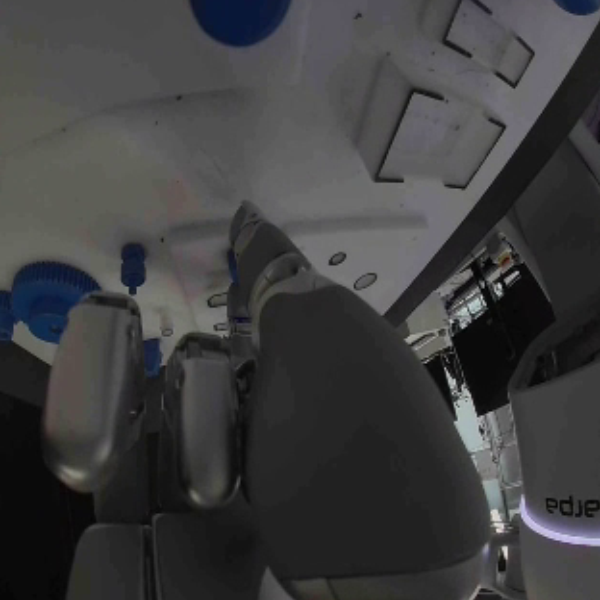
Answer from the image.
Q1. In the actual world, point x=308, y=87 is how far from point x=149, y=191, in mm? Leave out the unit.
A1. 76

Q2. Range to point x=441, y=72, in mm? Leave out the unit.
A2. 87

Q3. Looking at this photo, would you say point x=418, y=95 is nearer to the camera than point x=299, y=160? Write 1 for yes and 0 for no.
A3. 1

